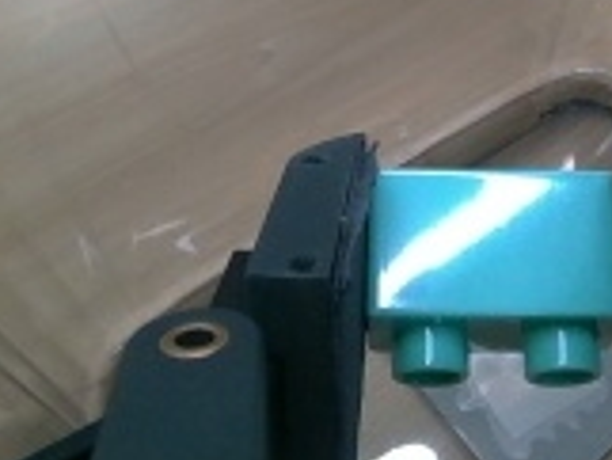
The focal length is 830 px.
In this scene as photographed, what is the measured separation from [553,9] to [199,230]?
0.480ft

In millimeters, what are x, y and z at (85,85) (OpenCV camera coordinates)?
(-42, -29, 167)

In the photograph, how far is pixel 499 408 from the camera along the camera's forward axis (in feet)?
0.71

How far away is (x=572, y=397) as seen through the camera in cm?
21.7

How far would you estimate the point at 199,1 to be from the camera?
169 mm

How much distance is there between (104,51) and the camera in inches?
6.38

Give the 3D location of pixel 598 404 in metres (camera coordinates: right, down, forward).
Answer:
(0.078, 0.047, 0.216)

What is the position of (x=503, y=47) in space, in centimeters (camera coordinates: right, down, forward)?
(6.8, -6.3, 27.4)

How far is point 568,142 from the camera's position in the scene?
0.847ft

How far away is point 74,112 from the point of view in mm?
171

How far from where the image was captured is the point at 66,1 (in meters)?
0.15

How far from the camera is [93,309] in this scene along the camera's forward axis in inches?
9.14

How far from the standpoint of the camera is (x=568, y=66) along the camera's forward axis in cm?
27.3

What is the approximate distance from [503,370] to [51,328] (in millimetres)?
120
